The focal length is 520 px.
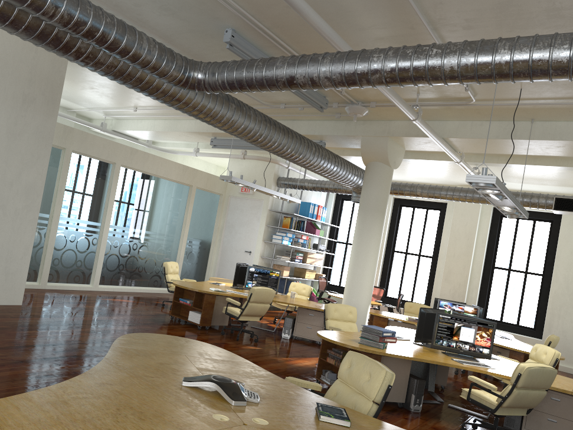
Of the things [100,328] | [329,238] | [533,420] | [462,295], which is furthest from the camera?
[329,238]

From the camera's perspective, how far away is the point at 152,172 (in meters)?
12.8

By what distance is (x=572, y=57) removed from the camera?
4.21m

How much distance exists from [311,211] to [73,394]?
44.6ft

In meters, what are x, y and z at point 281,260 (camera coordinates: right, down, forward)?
(-0.17, 1.26, 14.80)

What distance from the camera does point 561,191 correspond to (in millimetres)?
14749

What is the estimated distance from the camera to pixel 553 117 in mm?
8845

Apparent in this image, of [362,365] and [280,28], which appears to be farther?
[280,28]

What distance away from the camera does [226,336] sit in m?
9.47

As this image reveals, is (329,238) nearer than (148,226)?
No

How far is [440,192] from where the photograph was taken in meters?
12.4

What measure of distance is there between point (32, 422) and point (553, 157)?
1118 cm

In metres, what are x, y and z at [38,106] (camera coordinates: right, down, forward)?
(-4.10, -1.82, 8.13)

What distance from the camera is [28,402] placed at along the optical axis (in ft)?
8.24

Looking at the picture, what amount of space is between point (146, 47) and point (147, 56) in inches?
3.9

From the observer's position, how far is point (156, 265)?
1350cm

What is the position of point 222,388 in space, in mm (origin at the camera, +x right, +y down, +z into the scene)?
(-410, 1122, 3373)

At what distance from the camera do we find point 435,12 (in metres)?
5.81

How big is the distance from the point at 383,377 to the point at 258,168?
11490mm

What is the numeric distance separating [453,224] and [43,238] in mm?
11284

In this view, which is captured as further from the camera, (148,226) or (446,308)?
(148,226)

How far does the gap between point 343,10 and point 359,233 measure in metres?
5.29

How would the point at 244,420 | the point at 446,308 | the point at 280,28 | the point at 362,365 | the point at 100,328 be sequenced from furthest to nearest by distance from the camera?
the point at 446,308 → the point at 100,328 → the point at 280,28 → the point at 362,365 → the point at 244,420
